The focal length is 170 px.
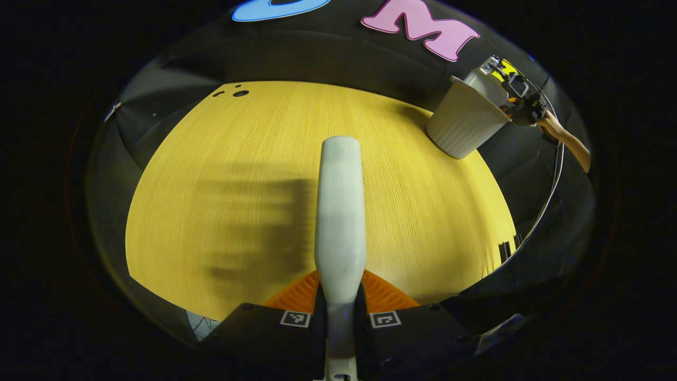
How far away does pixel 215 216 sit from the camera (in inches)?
7.90

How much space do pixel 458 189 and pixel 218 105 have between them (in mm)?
701

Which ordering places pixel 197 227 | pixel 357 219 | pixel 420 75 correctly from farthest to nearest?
1. pixel 420 75
2. pixel 197 227
3. pixel 357 219

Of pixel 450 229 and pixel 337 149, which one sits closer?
pixel 337 149

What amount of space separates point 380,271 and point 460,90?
1.704ft

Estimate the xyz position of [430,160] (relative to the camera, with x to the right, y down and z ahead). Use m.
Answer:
(0.235, -0.097, 0.379)

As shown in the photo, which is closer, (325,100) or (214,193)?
(214,193)

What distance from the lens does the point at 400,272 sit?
22.3 centimetres

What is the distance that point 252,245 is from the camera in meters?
0.20

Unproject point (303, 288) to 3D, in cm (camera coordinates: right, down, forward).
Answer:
(-2.5, 7.7, 10.3)

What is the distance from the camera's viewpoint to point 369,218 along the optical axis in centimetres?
25.9

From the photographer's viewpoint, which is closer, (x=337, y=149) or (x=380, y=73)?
(x=337, y=149)

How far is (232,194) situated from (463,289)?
1.560ft

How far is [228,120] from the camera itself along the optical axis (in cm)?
29.7

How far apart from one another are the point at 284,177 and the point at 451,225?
13.56 inches

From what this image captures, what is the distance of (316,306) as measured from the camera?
0.09 meters

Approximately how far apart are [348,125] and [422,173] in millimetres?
213

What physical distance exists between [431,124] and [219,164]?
562mm

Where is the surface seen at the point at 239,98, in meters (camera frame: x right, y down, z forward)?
(-0.280, -0.308, 0.349)

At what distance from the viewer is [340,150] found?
0.456 feet

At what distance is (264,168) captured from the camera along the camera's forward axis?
10.26 inches

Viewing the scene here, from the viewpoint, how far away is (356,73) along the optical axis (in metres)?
0.42

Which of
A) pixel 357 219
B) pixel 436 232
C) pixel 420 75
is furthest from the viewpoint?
pixel 420 75
